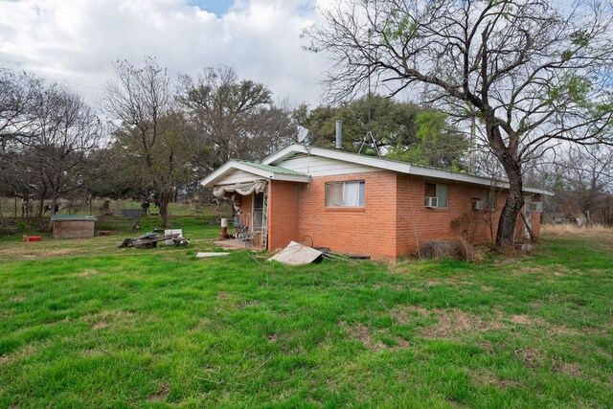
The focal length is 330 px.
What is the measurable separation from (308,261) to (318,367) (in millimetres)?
5118

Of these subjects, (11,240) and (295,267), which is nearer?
(295,267)

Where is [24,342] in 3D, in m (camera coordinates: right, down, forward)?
(-3.02, 1.48, 3.58)

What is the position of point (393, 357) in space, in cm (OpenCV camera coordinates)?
(86, 152, 333)

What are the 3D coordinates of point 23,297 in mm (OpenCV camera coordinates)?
(-4428, 1454, 5234)

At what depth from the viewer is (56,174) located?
703 inches

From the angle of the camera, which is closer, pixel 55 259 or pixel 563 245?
pixel 55 259

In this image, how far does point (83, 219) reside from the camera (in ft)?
52.8

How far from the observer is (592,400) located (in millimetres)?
2645

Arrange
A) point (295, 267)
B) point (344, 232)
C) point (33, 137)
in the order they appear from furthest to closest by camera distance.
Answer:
point (33, 137), point (344, 232), point (295, 267)

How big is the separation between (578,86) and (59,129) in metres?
22.8

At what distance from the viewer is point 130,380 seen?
284 cm

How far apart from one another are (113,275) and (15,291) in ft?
4.97

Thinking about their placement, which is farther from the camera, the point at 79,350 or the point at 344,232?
the point at 344,232

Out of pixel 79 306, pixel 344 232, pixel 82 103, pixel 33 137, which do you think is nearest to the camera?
pixel 79 306

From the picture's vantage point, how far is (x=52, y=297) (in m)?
5.20

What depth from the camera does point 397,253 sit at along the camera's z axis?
29.1 ft

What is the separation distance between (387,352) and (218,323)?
205 centimetres

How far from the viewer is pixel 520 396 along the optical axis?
2.67 meters

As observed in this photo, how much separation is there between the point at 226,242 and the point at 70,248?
529 centimetres

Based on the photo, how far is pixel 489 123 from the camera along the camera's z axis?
10.7m

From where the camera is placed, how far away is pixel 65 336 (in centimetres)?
376

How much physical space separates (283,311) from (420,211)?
635cm
